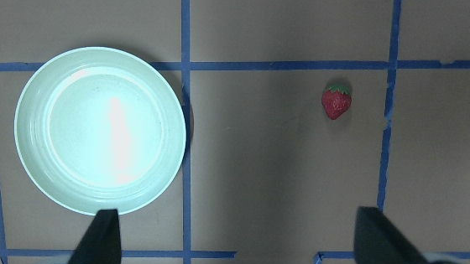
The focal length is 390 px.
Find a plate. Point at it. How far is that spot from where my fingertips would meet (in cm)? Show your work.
Where the fingertips would meet: pixel (236, 220), depth ≈ 15.9 cm
Plate: pixel (101, 134), depth ≈ 46.9 cm
Forward = object depth - fingertip depth = 46.9 - 15.9 = 31.0 cm
Right of the fingertips ≈ -13.8 cm
Down from the fingertips ≈ -2.7 cm
Distance = √(forward² + right² + down²) = √(31.0² + (-13.8)² + (-2.7)²) = 34.0 cm
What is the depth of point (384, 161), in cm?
47.4
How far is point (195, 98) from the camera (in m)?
0.464
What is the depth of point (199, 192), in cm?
48.5
